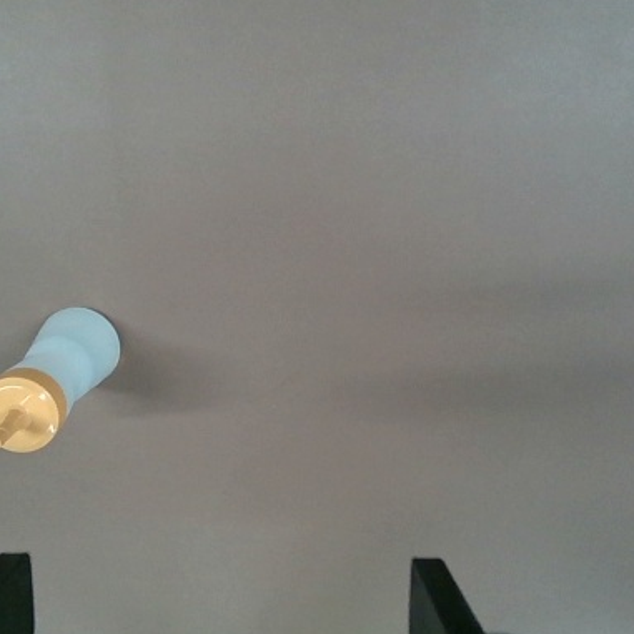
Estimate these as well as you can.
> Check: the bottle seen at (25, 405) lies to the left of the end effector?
Yes.
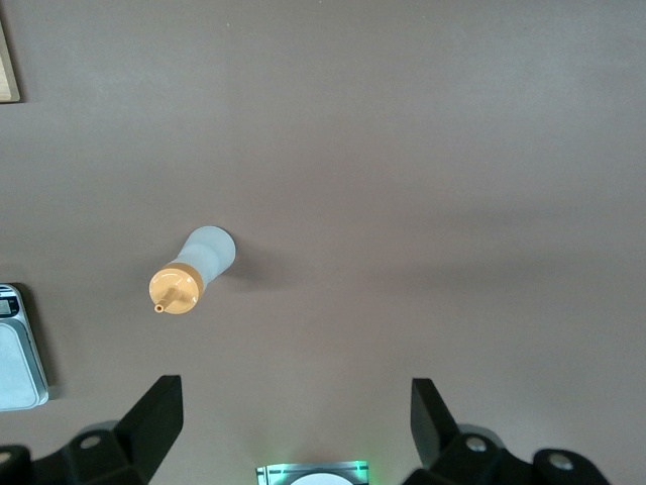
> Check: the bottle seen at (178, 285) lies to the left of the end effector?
Yes.
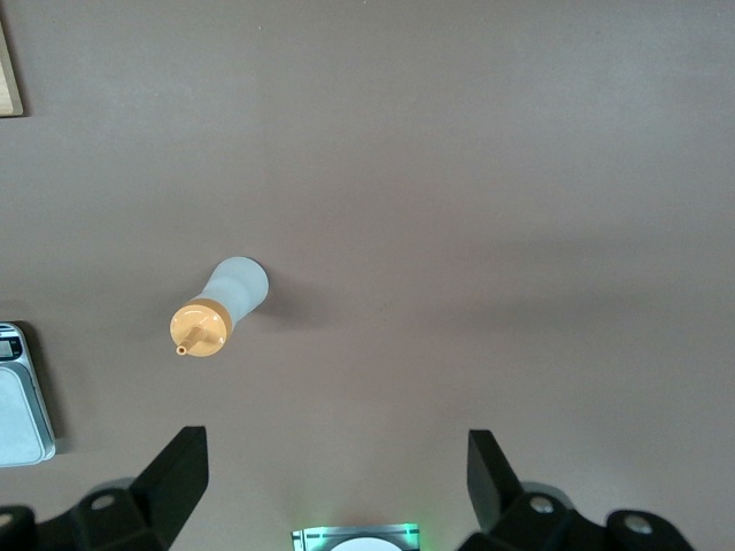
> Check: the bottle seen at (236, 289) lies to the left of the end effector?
Yes.
